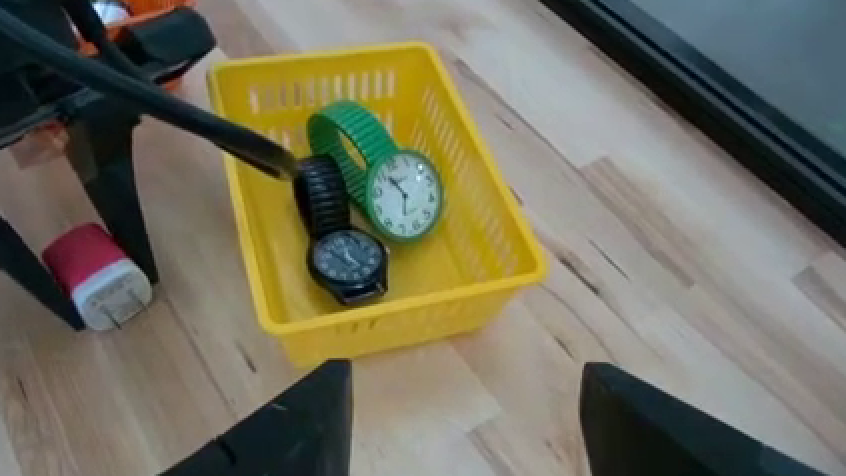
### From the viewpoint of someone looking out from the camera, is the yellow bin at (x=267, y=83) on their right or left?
left

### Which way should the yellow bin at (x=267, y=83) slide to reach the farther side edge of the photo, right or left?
right

